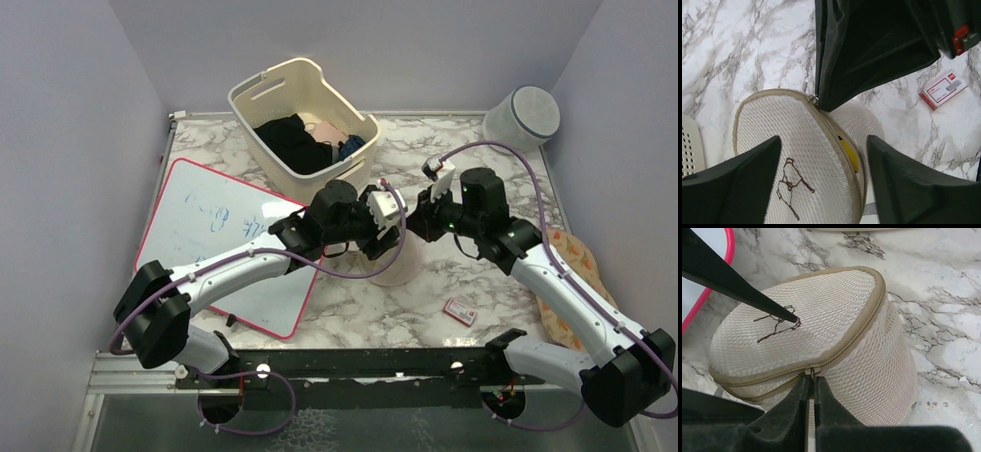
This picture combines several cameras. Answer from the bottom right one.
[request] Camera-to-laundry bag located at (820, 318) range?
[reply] 173 millimetres
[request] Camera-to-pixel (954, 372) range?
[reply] 310 millimetres
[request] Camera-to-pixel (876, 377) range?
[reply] 181 millimetres
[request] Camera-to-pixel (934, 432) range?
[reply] 34 millimetres
